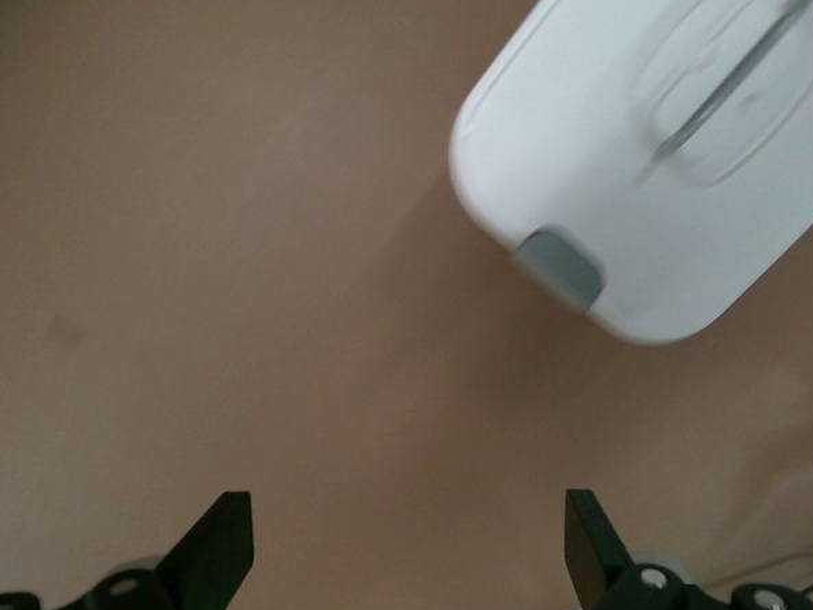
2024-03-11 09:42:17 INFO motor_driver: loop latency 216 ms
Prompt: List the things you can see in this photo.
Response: A white rounded plastic object with a grey tab, two black gripper fingers, and a plain brown surface.

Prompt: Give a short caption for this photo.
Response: Gripper above a brown surface near a white plastic object

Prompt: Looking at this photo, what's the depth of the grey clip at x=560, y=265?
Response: About 35.1 centimetres.

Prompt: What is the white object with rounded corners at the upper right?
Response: Possibly a plastic container lid

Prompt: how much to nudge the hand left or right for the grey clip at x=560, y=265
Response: Right 8.7 centimetres.

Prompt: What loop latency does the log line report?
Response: The log line reports a loop latency of 216 ms.

